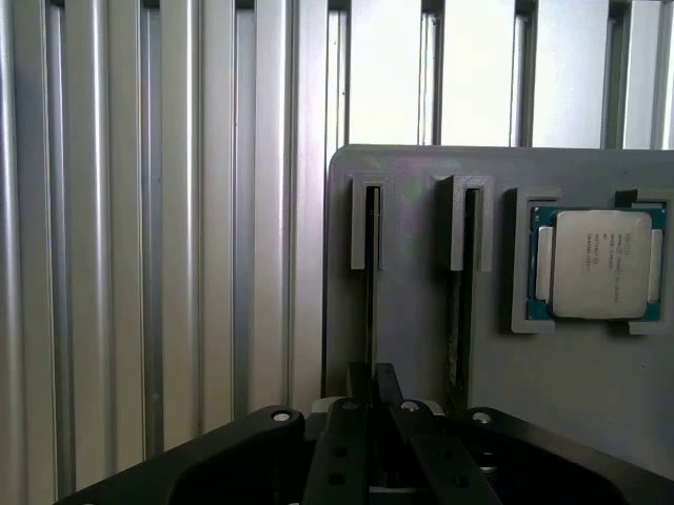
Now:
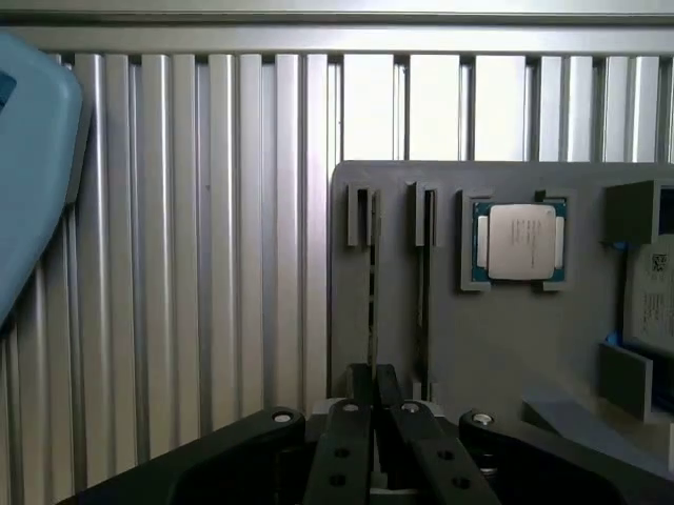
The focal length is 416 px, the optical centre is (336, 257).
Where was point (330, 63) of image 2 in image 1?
[331, 10]
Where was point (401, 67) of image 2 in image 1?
[431, 17]
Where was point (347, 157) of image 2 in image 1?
[352, 139]
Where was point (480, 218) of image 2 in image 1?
[542, 229]
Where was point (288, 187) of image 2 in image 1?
[269, 181]
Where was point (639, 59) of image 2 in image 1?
out of view
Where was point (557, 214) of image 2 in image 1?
[653, 225]
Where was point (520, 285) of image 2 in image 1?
[595, 324]
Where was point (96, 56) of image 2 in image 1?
out of view
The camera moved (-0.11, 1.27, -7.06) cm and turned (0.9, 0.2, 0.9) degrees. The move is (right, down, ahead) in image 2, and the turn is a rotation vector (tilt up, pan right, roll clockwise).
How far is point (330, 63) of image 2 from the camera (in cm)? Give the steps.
Same point in image 1: (331, 10)
Lens distortion: small
Without the rotation = (331, 10) rotated by (-0.9, -0.2, -0.9) degrees = (326, 19)
Shift in y = 19 - 63 = -44 px
Pixels from centre = 19 - 257 = -238 px
Depth = (focal length · move down - pixels from centre · move ahead) / shift = (416 · 1.27 - (-238) · (-7.06)) / (-44) = (528.32 - 1680.28) / (-44) = -1151.96 / (-44) = 26.2 cm
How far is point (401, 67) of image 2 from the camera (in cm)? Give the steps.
Same point in image 1: (431, 17)
Lens distortion: small
Without the rotation = (431, 17) rotated by (-0.9, -0.2, -0.9) degrees = (425, 24)
Shift in y = 24 - 67 = -43 px
Pixels from centre = 24 - 257 = -233 px
Depth = (focal length · move down - pixels from centre · move ahead) / shift = (416 · 1.27 - (-233) · (-7.06)) / (-43) = (528.32 - 1644.98) / (-43) = -1116.66 / (-43) = 26.0 cm
